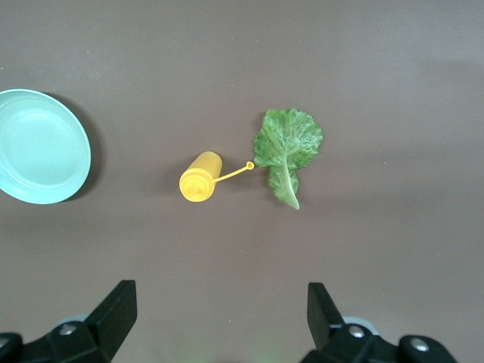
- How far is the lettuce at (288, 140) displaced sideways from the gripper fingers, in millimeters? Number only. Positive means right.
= +90
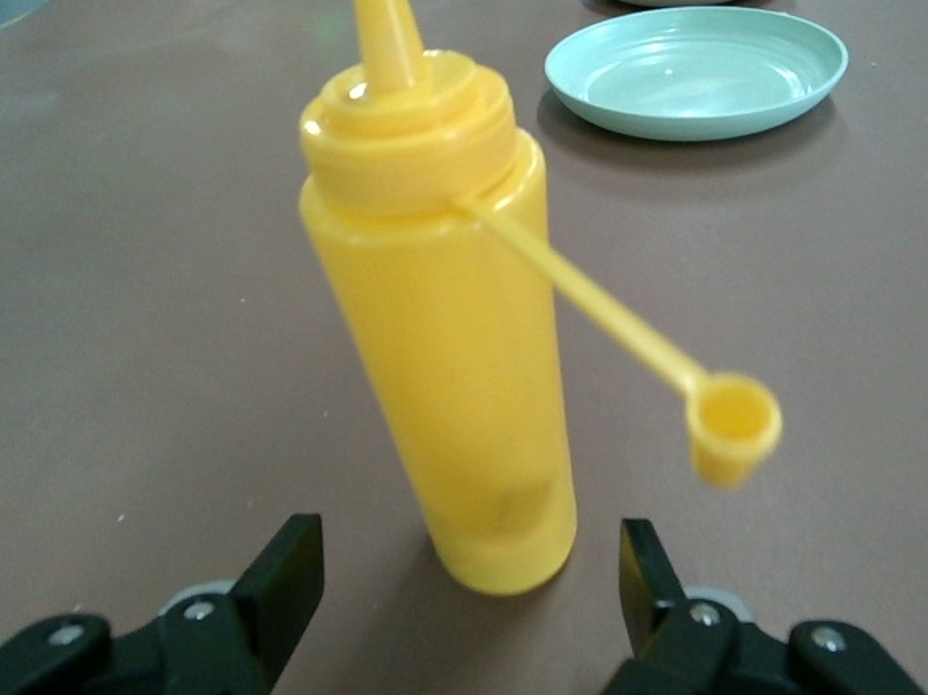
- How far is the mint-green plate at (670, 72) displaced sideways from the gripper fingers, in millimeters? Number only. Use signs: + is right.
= +126
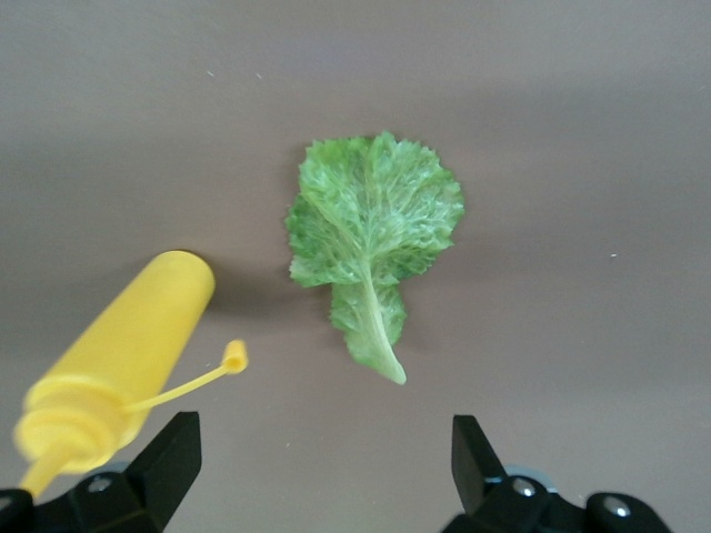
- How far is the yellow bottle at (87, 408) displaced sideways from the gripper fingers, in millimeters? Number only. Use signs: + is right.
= -99
